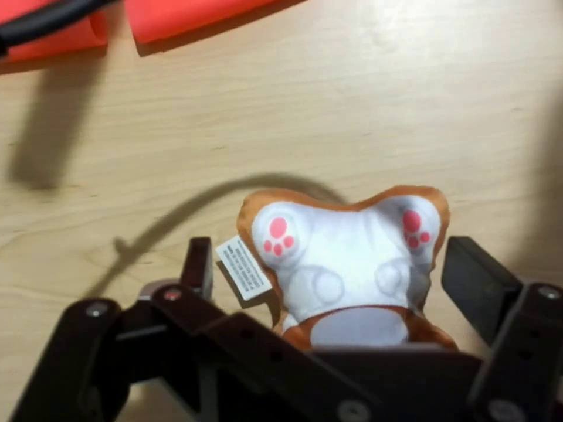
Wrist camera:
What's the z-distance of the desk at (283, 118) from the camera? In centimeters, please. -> Roughly 25.6 cm
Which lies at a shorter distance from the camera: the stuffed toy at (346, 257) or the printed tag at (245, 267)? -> The stuffed toy
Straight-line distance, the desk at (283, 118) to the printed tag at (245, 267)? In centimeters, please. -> Roughly 9.1 cm
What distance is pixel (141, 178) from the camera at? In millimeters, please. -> Roughly 268 mm
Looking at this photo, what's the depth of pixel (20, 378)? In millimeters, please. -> Roughly 287 mm
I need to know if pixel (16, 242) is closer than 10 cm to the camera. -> No
